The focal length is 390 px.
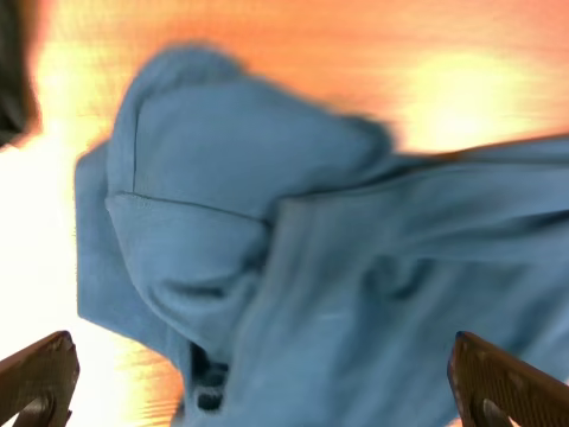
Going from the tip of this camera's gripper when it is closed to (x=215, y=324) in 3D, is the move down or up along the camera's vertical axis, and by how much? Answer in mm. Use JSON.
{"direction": "down", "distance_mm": 47}

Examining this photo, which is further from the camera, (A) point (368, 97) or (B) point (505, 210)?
(B) point (505, 210)

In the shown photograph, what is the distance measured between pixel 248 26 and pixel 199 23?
3.1cm

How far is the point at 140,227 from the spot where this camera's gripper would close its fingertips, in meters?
0.18

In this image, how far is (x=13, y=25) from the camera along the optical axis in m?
0.20

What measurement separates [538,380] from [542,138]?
345 mm

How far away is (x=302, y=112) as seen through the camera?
0.887ft

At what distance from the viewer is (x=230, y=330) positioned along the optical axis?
0.28 meters

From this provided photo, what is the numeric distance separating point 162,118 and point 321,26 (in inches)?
4.92

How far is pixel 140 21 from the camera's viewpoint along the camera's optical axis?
0.757ft

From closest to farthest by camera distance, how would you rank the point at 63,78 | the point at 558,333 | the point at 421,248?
the point at 63,78 → the point at 421,248 → the point at 558,333

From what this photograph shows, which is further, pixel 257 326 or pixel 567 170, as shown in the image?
pixel 567 170

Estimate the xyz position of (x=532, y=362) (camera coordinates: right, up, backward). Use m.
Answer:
(0.252, -0.151, -0.399)

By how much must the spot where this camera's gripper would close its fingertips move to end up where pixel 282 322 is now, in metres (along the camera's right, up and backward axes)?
(0.004, -0.049, -0.198)

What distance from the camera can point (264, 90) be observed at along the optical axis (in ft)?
0.85

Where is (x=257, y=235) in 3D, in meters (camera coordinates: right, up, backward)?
(-0.020, -0.016, -0.281)

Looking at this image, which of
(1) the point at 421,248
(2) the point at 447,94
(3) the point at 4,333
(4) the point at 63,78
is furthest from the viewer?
(1) the point at 421,248

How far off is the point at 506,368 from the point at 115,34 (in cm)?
25.3

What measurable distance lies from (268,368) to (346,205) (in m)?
0.14

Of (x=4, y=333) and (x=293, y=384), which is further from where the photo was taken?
(x=293, y=384)

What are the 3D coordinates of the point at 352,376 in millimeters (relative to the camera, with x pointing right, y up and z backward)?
(59, -142, -336)

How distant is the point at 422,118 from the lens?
0.31 metres

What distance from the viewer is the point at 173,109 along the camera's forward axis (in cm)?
24.2

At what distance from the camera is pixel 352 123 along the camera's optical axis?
288 mm

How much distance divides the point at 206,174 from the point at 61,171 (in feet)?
0.30

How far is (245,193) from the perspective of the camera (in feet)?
0.89

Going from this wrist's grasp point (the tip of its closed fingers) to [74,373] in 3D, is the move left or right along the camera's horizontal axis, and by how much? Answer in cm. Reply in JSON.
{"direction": "left", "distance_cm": 4.7}
